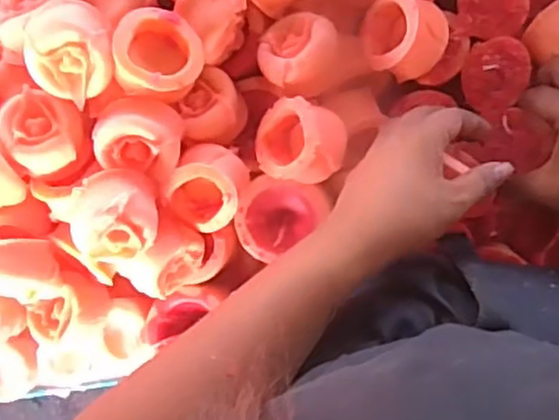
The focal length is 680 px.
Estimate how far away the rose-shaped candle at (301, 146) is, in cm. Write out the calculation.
Edge pixels: (254, 141), (347, 140)
Actual size ≈ 6.3 cm
Apparent size = sqrt((347 - 254)^2 + (141 - 140)^2) = 93 px
Distance from the camera = focal length * actual size / apparent size = 680 * 6.3 / 93 = 46.1 cm
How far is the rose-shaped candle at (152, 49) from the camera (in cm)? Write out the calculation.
Edge pixels: (159, 8), (159, 99)
Actual size ≈ 6.0 cm
Apparent size = 99 - 8 = 91 px
Distance from the camera = focal length * actual size / apparent size = 680 * 6.0 / 91 = 44.8 cm
